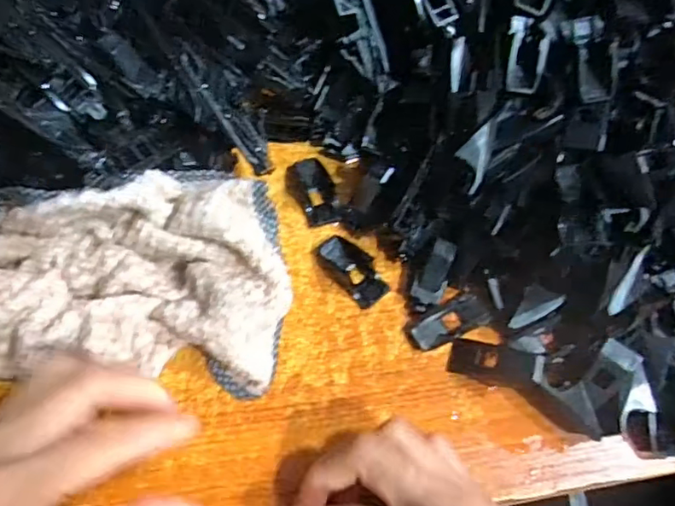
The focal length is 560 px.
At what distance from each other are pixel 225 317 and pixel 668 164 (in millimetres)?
231

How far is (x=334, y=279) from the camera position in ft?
0.992

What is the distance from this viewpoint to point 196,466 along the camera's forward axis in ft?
0.851

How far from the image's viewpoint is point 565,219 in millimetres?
270

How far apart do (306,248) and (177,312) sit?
80 mm

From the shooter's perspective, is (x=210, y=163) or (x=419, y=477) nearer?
(x=419, y=477)

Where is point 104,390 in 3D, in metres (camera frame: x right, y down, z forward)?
(-0.092, 0.054, 0.217)

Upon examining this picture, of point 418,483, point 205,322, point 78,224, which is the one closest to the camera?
point 418,483

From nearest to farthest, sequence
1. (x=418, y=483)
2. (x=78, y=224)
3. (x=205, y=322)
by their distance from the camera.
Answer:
1. (x=418, y=483)
2. (x=205, y=322)
3. (x=78, y=224)

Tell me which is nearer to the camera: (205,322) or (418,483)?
(418,483)

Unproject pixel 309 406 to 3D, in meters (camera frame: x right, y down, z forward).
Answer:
(-0.015, 0.074, 0.277)

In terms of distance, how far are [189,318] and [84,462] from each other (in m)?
0.079

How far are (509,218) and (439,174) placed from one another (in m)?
0.041

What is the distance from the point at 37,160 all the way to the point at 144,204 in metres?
0.068

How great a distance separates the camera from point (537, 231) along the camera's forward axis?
11.08 inches

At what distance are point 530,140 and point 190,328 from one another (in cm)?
18.9

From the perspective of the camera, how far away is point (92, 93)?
25.4 cm

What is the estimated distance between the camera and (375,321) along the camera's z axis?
29.6 centimetres

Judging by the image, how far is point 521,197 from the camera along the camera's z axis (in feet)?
0.920

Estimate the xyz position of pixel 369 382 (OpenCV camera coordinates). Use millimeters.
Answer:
(15, 64, 285)

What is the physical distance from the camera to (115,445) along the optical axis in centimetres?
20.7

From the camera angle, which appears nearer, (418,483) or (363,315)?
(418,483)

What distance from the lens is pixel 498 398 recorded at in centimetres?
28.9
